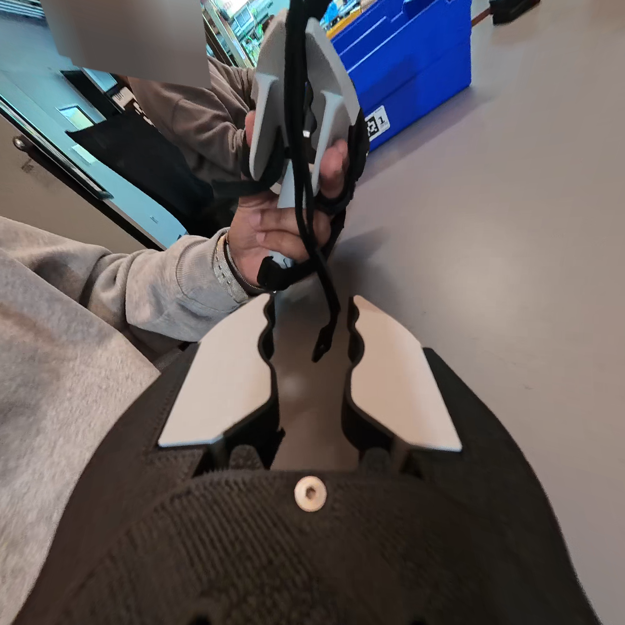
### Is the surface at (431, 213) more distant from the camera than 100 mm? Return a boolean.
true

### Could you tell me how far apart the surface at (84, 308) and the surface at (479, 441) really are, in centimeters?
roughly 36.7 cm

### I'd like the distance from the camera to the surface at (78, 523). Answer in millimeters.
Maybe 49 mm.

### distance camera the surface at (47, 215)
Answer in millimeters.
The depth is 3062 mm.

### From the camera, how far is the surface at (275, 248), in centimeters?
That's 19.7 cm.

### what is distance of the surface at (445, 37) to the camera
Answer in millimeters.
Its depth is about 313 mm.

